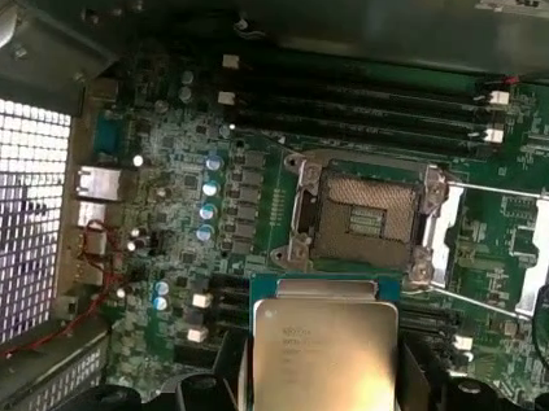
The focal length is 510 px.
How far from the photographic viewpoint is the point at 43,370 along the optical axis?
248mm

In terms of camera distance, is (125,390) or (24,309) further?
(24,309)

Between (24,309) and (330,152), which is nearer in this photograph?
(24,309)

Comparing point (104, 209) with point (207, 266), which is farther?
point (207, 266)

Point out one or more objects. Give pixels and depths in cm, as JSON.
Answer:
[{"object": "white tag", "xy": [523, 4], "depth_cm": 18.2}, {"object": "cpu", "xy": [325, 357], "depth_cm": 14.0}, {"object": "socket", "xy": [367, 217], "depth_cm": 29.6}]

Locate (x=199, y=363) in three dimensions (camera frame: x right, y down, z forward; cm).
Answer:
(-4.5, 9.5, 30.8)

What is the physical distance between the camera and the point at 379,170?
296 millimetres

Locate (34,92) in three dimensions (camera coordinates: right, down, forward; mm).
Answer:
(-110, -52, 235)

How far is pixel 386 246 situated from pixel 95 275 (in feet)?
0.56

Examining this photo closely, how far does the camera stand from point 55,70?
221 millimetres

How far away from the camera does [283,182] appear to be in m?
0.30

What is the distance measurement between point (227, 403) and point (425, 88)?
0.24m

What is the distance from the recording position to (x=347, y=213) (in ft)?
0.97

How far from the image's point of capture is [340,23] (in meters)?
0.24

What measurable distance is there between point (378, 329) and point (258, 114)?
0.19 m

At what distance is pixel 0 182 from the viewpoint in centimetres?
22.1

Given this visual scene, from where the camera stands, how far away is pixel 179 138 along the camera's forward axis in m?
0.31

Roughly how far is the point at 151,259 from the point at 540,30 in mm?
238
